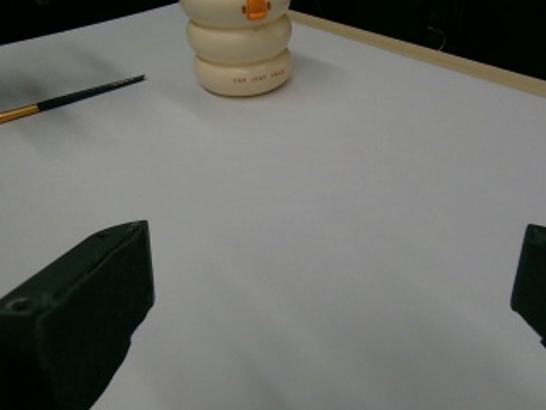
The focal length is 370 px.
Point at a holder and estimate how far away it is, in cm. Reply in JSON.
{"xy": [243, 45], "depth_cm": 33.6}
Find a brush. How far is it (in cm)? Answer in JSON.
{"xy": [62, 101], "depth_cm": 37.1}
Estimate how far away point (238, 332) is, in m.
0.19
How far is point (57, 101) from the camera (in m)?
0.37
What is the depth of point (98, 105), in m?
0.37
